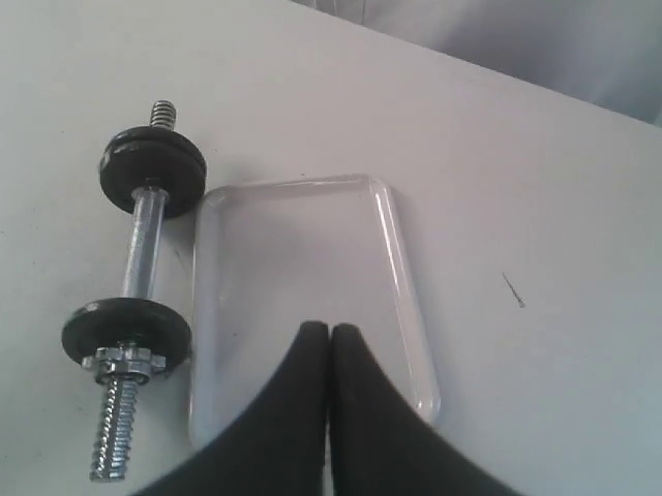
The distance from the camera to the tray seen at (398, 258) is 19.3in.
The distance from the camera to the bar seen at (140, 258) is 17.2in.
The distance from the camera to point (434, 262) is 19.3in.
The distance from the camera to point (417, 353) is 17.3in.
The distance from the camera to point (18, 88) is 26.5in.
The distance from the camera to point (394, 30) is 26.8in.
